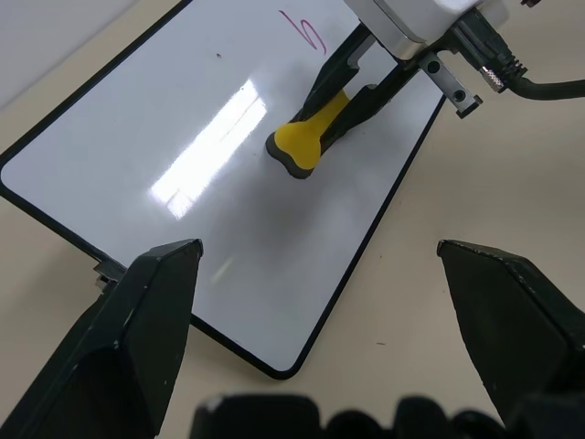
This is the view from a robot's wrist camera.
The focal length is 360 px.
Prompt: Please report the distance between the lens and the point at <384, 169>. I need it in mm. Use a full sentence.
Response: From where the picture was taken, the point at <384, 169> is about 260 mm away.

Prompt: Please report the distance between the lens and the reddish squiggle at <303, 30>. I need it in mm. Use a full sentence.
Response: From where the picture was taken, the reddish squiggle at <303, 30> is about 256 mm away.

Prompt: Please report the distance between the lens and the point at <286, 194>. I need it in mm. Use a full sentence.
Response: From where the picture was taken, the point at <286, 194> is about 224 mm away.

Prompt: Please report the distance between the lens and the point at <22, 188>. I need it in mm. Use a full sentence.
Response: From where the picture was taken, the point at <22, 188> is about 164 mm away.

